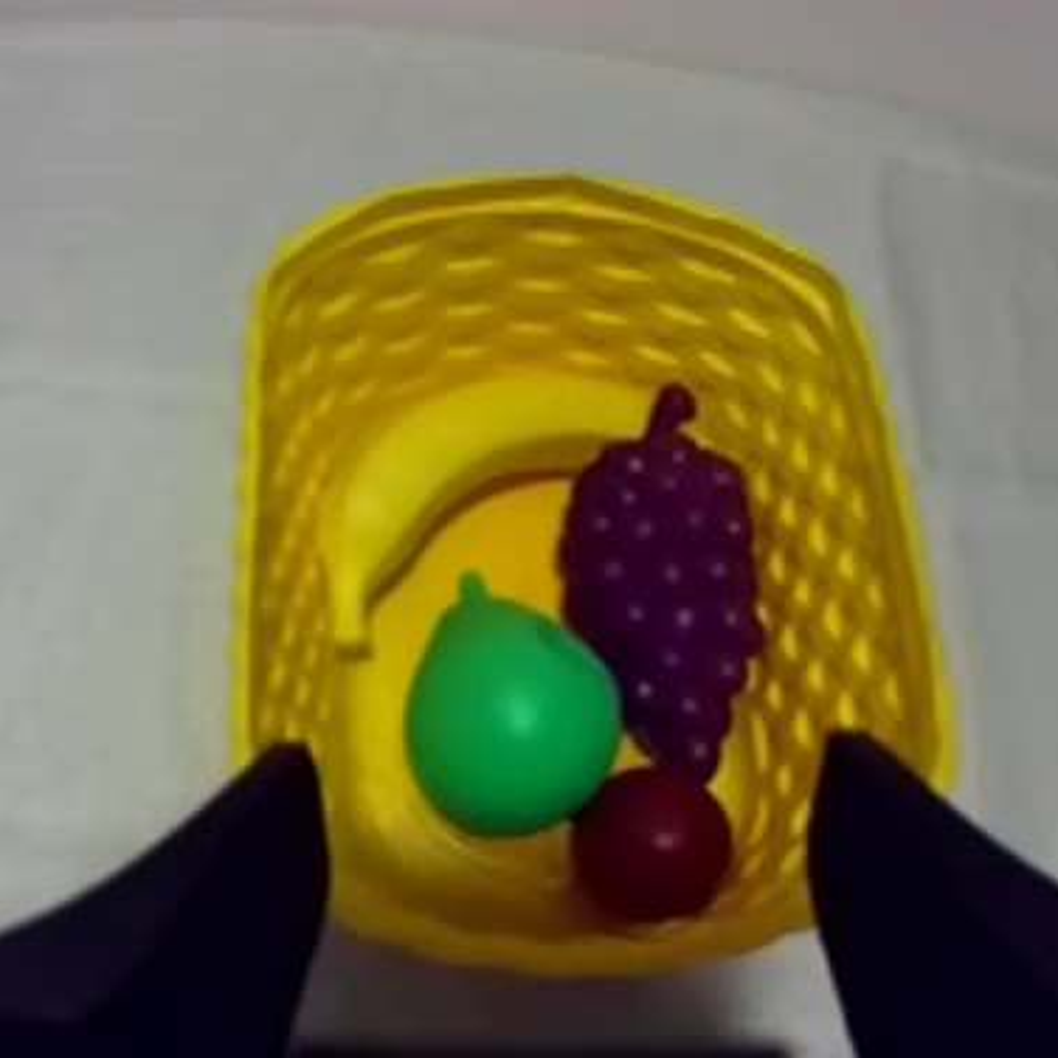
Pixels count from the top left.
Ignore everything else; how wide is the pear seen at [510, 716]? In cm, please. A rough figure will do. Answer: Approximately 6 centimetres.
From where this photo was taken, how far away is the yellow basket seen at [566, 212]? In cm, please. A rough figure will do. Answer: 32 centimetres.
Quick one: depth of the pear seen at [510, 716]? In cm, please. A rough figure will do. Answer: The pear seen at [510, 716] sits about 29 centimetres away.
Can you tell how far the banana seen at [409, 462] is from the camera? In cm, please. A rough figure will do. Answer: The depth is 34 centimetres.
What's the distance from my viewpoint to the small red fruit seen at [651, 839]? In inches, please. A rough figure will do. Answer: About 12 inches.
